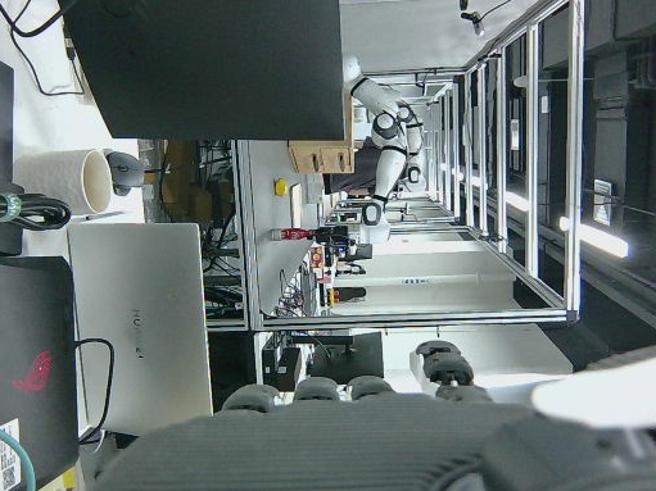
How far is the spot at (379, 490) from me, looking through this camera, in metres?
0.083 m
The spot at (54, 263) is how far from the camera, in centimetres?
74.4 cm
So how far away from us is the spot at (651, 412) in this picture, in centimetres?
9.6 cm
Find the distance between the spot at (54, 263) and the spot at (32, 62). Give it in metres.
0.257 m
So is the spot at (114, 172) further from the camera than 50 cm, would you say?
yes
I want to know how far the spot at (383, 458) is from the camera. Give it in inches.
3.5 in
